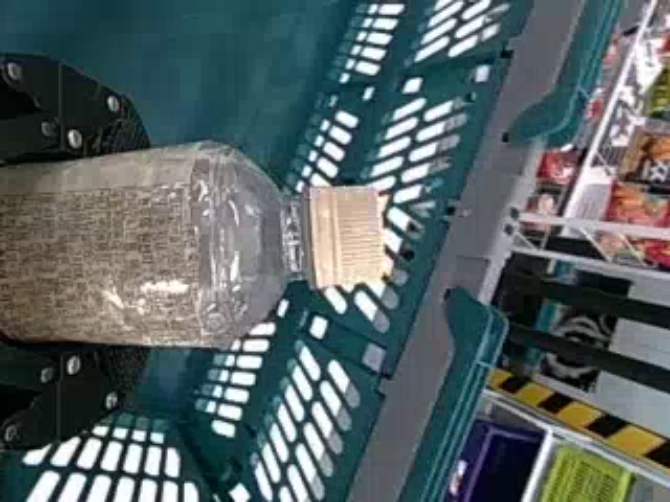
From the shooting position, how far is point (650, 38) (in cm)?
137.3

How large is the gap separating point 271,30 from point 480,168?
23.7 centimetres

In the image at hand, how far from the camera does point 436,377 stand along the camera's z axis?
0.21 m

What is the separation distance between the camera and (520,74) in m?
0.23

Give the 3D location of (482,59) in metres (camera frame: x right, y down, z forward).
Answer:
(0.084, -0.109, 0.261)

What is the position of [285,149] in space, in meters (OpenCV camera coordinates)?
(-0.043, -0.089, 0.395)

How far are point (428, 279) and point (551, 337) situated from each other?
4.496 feet

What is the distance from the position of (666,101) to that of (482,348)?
1.21 meters

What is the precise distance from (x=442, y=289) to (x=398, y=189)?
78 mm

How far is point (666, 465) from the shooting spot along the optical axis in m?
1.50

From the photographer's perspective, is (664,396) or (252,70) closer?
(252,70)

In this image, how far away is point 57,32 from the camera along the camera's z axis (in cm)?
28.8

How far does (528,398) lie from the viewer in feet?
6.21

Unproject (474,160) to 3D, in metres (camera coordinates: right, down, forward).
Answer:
(0.072, -0.047, 0.238)

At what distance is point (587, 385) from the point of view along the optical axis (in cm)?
178.1

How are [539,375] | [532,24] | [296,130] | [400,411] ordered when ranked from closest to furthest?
[400,411] → [532,24] → [296,130] → [539,375]

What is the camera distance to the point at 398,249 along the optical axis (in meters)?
0.26

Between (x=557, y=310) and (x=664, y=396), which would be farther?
(x=557, y=310)

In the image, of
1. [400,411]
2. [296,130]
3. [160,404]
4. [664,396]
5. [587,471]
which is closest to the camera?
[400,411]

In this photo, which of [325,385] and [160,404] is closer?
[325,385]

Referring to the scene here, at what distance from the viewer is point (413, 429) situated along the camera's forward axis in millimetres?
209

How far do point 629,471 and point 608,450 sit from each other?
3.24 inches

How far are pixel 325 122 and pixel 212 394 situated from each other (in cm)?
23.7
